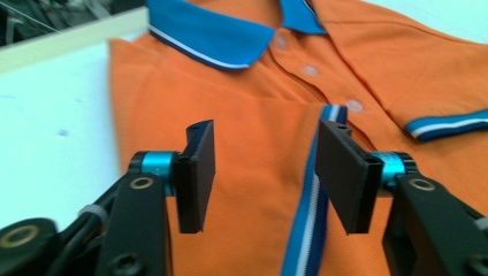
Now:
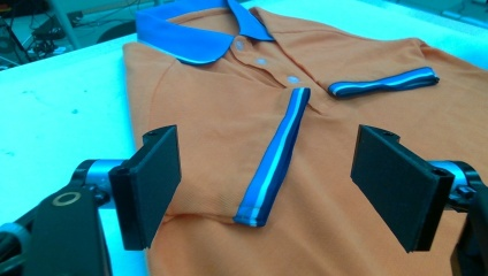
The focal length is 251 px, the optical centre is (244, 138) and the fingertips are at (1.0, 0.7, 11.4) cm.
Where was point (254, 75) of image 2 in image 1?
[300, 92]
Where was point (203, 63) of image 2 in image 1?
[233, 68]
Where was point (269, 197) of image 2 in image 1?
out of view
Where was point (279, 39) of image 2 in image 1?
[333, 33]
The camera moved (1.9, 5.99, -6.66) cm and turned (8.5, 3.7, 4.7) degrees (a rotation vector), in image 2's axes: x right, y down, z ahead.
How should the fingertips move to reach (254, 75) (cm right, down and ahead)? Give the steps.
In image 1: (300, 92)
Lens distortion: small
With the camera's turn undone = (300, 92) rotated by (-8.5, -3.7, -4.7) degrees = (280, 126)
Parallax in y = 126 - 75 = 51 px
Pixels from centre = 126 - 138 = -12 px
Depth = (focal length · move down - pixels from centre · move ahead) / parallax = (251 · 5.99 - (-12) · (-6.66)) / 51 = (1503.49 - 79.92) / 51 = 1423.57 / 51 = 27.9 cm
Right of the camera = (x - centre x) · depth / focal length = (254 - 244) · 27.9 / 251 = 1.1 cm
Down from the camera = (y - centre y) · depth / focal length = (75 - 138) · 27.9 / 251 = -7.0 cm
Offset = (right, down, depth) - fingertips = (1.1, -7.0, 27.9) - (1.0, 0.7, 11.4) = (0.1, -7.7, 16.5) cm
Between the fingers? no
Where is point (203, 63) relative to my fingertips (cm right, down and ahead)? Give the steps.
In image 1: (233, 68)
Lens distortion: small
With the camera's turn undone = (233, 68) rotated by (-8.5, -3.7, -4.7) degrees = (213, 108)
Parallax in y = 108 - 63 = 45 px
Pixels from centre = 108 - 138 = -30 px
Depth = (focal length · move down - pixels from centre · move ahead) / parallax = (251 · 5.99 - (-30) · (-6.66)) / 45 = (1503.49 - 199.8) / 45 = 1303.69 / 45 = 29.0 cm
Right of the camera = (x - centre x) · depth / focal length = (203 - 244) · 29.0 / 251 = -4.7 cm
Down from the camera = (y - centre y) · depth / focal length = (63 - 138) · 29.0 / 251 = -8.7 cm
Offset = (right, down, depth) - fingertips = (-4.7, -8.7, 29.0) - (1.0, 0.7, 11.4) = (-5.7, -9.4, 17.6) cm
Between the fingers? no
